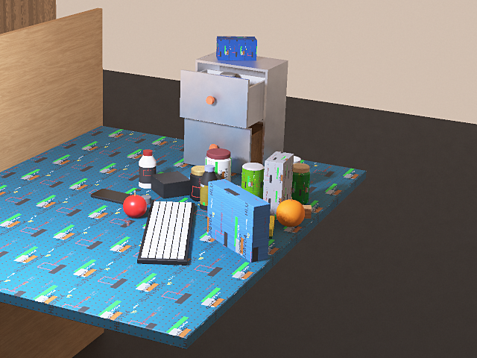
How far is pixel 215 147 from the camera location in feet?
11.01

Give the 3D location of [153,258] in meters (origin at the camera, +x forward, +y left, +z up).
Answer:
(2.690, 0.220, -0.206)

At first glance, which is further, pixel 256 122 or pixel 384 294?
pixel 384 294

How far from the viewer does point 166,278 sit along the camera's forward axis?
2.61m

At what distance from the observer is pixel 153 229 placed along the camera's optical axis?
113.40 inches

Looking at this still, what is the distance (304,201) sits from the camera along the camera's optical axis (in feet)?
10.30

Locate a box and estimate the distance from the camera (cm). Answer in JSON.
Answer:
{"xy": [278, 180], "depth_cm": 298.0}

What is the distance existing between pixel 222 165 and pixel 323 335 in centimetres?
128.3

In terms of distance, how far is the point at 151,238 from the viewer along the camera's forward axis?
2.82m

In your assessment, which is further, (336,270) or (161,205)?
(336,270)

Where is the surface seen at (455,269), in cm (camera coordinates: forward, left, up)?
(489.2, -102.4, -42.8)

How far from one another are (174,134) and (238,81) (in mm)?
3581

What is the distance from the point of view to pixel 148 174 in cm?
322.2

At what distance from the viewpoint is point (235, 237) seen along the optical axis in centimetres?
277.1

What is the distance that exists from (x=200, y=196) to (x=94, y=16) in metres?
0.97

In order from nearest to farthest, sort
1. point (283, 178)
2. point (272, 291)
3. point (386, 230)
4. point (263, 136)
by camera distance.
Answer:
point (283, 178) → point (263, 136) → point (272, 291) → point (386, 230)

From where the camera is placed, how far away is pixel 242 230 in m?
2.73

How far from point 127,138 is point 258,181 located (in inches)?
31.63
